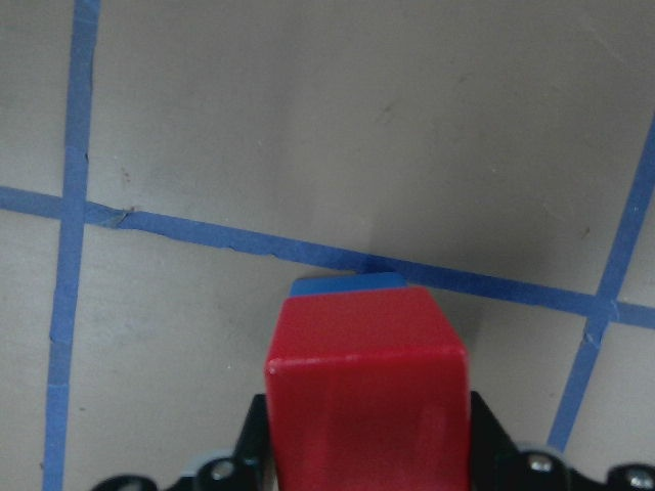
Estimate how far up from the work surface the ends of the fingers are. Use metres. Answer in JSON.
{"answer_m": 0.060}
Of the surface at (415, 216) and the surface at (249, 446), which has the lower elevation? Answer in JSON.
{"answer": "surface at (415, 216)"}
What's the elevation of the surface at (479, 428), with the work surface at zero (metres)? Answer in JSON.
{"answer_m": 0.087}
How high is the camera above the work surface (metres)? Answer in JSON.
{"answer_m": 0.203}
